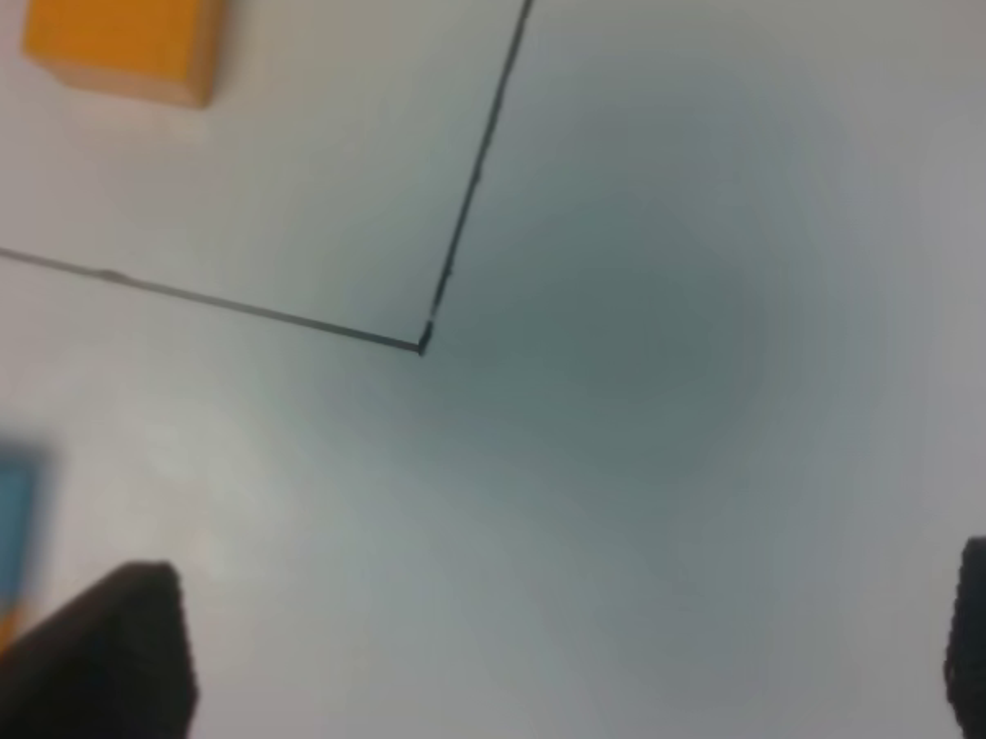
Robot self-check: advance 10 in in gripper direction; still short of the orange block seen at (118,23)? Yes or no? no
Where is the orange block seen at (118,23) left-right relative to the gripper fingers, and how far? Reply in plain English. The sideways correction needed to align the end effector with the orange block seen at (118,23) is 102 mm to the left.
